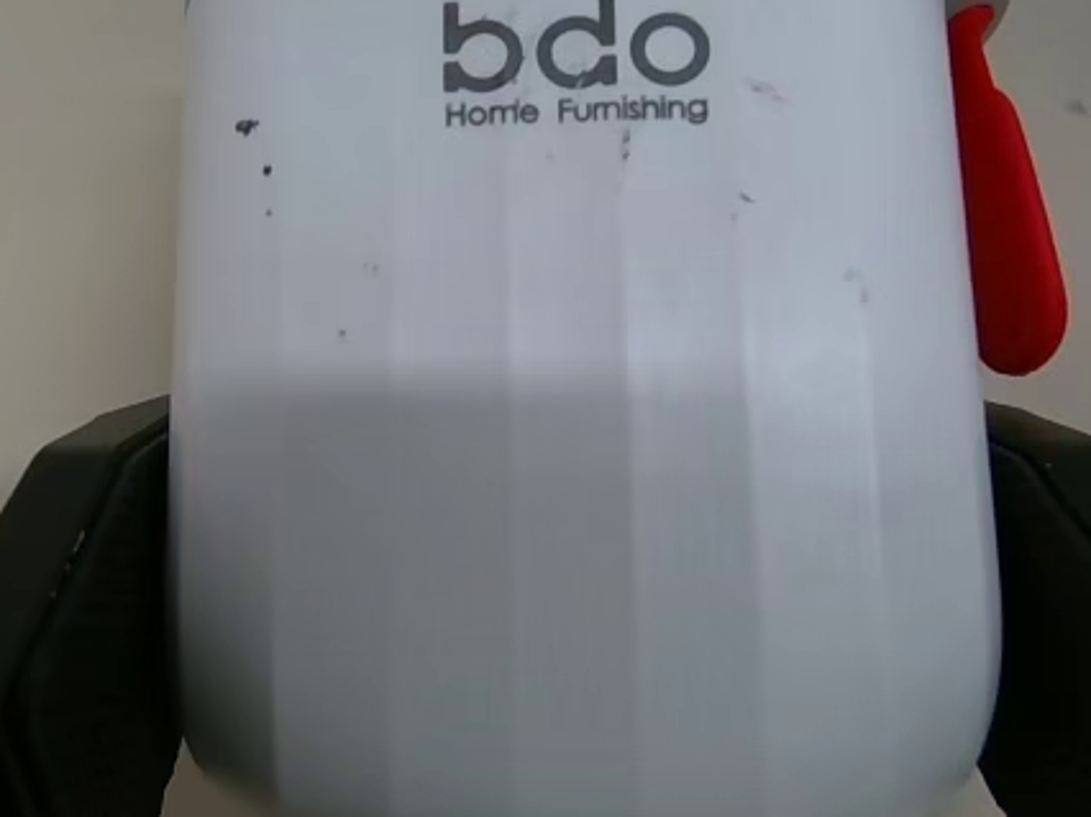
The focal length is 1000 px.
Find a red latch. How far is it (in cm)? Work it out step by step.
Pixel: (1018, 285)
Opposite edges: (991, 7), (1028, 372)
Size in pixels = sqrt((1028 - 991)^2 + (372 - 7)^2) = 367 px
Real size ≈ 3.2 cm
Distance = focal length * real size / size in pixels = 1000 * 3.2 / 367 = 8.7 cm
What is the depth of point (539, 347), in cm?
6.9
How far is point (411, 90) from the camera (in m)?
0.074
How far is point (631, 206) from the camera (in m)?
0.071
